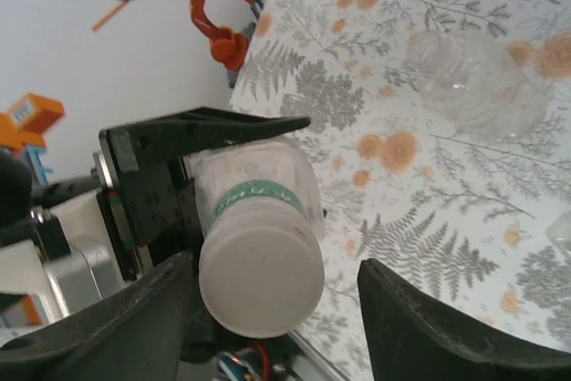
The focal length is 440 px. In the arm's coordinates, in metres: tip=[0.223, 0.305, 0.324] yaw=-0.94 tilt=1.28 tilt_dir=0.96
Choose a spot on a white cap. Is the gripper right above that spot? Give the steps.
White cap: pixel (260, 276)
Where the gripper would land: (273, 263)
Gap right in the image ≈ 0.009 m, after correcting for the viewing angle (in raw pixels, the point is left of the landing spot)
Gap up in the image ≈ -0.006 m
Image right, in the arm's axes = (cos(yaw), sin(yaw)) = (cos(-0.94), sin(-0.94)) = (0.590, -0.808)
Image up, in the arm's axes = (-sin(yaw), cos(yaw)) = (0.808, 0.590)
Move = gap right × image right + gap up × image up = 0.009 × (0.590, -0.808) + (-0.006) × (0.808, 0.590) = (0.000, -0.011) m
Target = tip + move = (0.223, 0.305) + (0.000, -0.011) = (0.223, 0.294) m
Length of the move = √(0.000² + (-0.011)²) = 0.011 m
Lined up (within 0.02 m)? 0.011 < 0.02, so yes
